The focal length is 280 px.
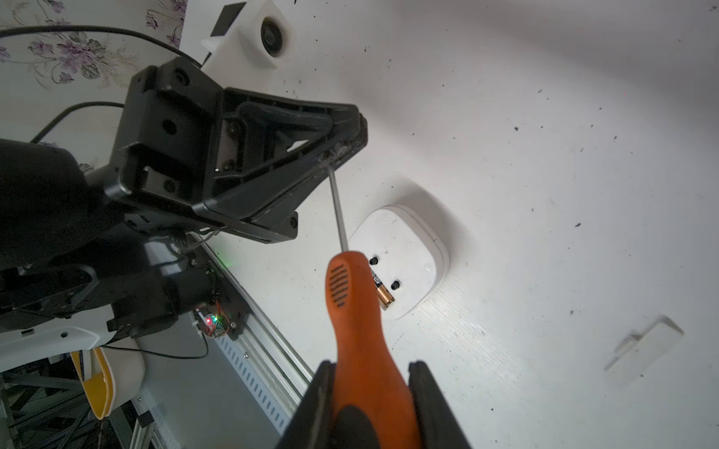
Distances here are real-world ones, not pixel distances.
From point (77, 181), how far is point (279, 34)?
14.0cm

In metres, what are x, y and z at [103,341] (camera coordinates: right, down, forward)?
(-0.323, 0.138, 0.362)

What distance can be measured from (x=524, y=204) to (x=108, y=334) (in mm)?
491

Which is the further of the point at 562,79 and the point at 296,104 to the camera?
the point at 562,79

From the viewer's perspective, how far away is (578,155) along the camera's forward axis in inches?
8.09

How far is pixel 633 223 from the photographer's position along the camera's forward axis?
193mm

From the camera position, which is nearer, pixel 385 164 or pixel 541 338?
pixel 541 338

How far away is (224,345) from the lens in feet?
1.636

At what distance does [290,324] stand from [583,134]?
38.7 centimetres

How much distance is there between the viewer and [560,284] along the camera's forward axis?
22.1cm

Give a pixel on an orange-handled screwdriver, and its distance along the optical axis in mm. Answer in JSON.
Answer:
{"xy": [354, 314], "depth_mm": 83}

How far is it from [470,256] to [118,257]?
0.933 ft

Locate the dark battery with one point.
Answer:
(383,295)

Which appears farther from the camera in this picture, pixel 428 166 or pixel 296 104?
pixel 428 166

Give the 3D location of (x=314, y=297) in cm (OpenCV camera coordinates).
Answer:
(-5.9, 9.0, 36.9)

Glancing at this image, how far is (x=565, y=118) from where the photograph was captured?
207 millimetres

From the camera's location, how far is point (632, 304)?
19.8 cm

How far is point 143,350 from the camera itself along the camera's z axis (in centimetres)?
68.0

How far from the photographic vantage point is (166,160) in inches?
5.14
